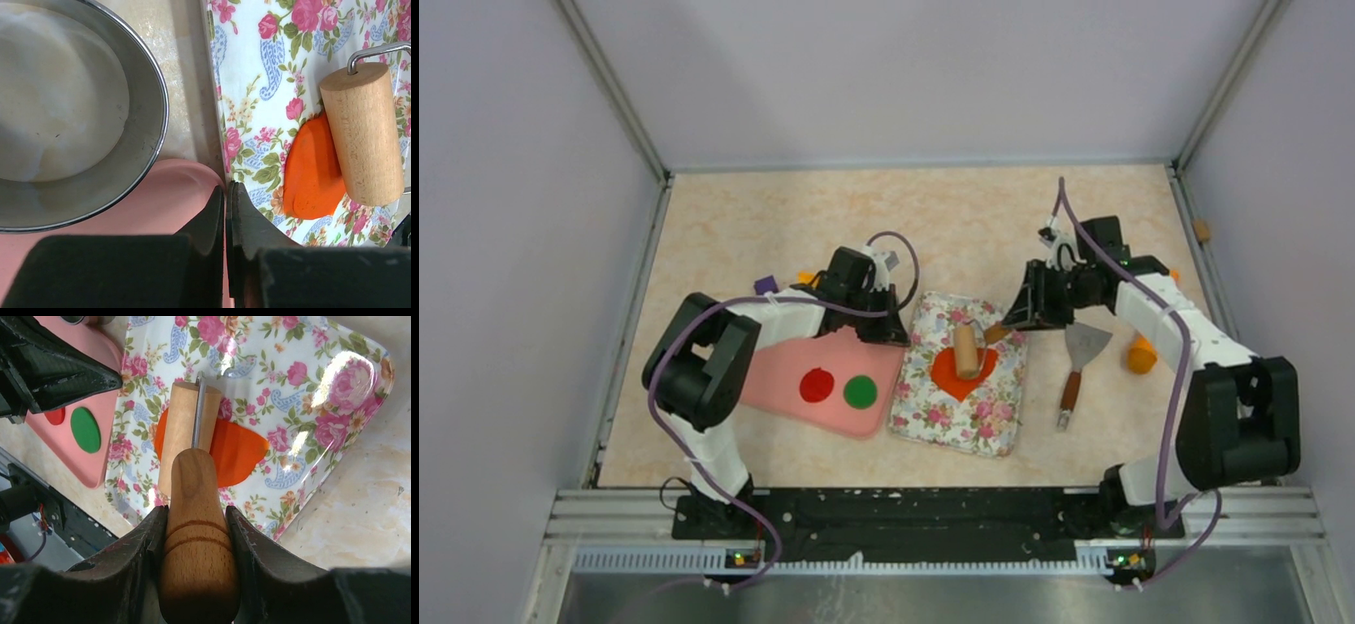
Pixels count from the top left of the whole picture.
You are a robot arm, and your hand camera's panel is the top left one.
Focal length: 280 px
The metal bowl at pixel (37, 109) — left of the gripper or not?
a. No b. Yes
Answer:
b.
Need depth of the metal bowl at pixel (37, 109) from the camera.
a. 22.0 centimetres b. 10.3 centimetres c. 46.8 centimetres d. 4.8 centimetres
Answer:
b.
